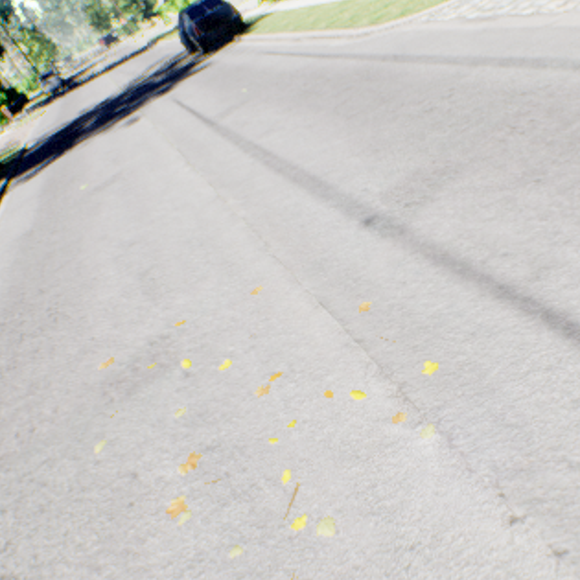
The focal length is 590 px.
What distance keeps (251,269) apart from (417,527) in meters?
3.48

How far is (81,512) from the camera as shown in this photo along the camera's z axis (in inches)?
153

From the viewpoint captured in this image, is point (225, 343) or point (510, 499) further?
point (225, 343)

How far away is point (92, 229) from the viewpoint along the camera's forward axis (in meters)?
9.80

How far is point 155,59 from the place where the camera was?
34.0 m

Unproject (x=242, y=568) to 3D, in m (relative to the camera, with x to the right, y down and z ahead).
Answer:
(-0.21, 1.33, 2.83)

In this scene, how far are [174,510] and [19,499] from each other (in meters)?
1.57

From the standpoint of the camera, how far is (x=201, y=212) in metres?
7.78

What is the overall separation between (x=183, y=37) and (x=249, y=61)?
9.22 meters

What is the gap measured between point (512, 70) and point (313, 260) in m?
3.38

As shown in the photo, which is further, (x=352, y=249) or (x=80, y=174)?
(x=80, y=174)

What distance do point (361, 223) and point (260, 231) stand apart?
1411 mm

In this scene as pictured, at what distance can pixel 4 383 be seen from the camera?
635 cm

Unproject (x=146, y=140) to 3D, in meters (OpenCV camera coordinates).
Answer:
(-3.05, -3.29, 14.21)

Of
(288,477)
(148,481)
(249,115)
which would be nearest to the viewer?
(288,477)

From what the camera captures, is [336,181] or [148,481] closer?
[148,481]

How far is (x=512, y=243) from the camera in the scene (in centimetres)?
377

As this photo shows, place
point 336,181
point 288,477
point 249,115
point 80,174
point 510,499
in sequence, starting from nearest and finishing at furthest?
point 510,499
point 288,477
point 336,181
point 249,115
point 80,174

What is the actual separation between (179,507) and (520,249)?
260 cm

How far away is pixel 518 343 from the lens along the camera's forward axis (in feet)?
9.90

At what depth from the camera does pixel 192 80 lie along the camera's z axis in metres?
19.4

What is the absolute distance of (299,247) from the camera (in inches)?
216

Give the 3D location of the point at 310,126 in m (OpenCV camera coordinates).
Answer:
(0.36, -2.30, 8.55)
